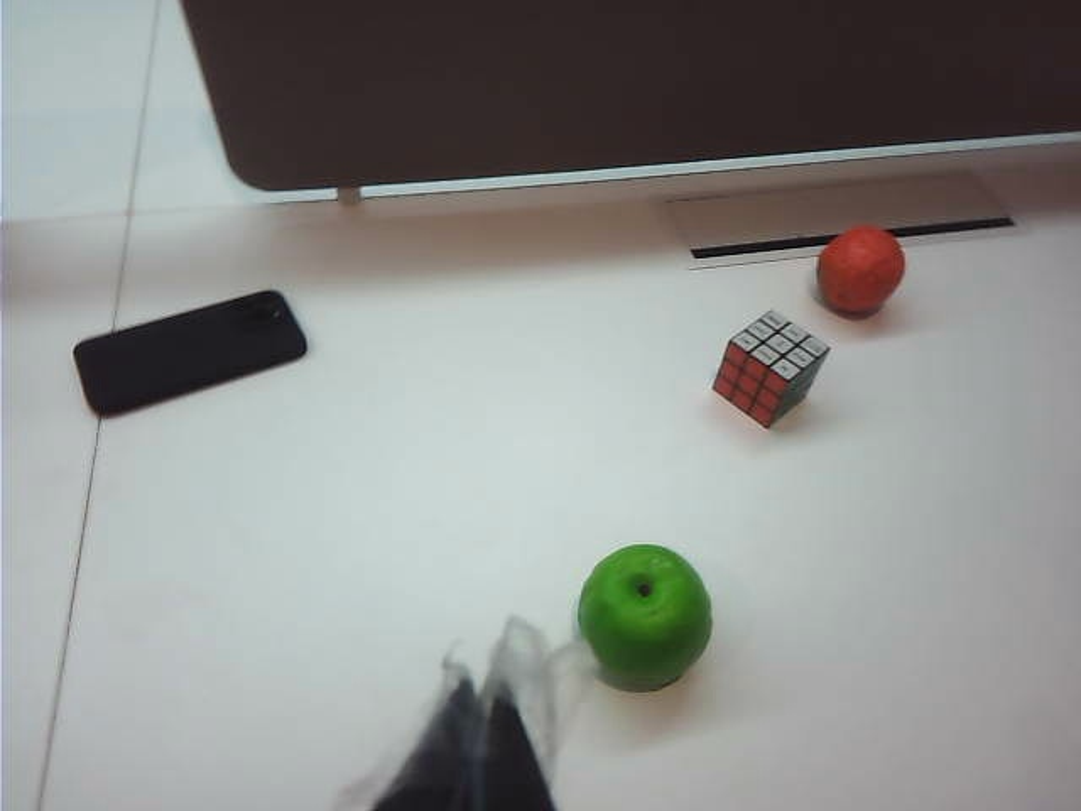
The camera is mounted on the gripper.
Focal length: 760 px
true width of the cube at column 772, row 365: 76 millimeters.
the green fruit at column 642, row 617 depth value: 432 millimeters.
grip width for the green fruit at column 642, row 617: 76 millimeters.
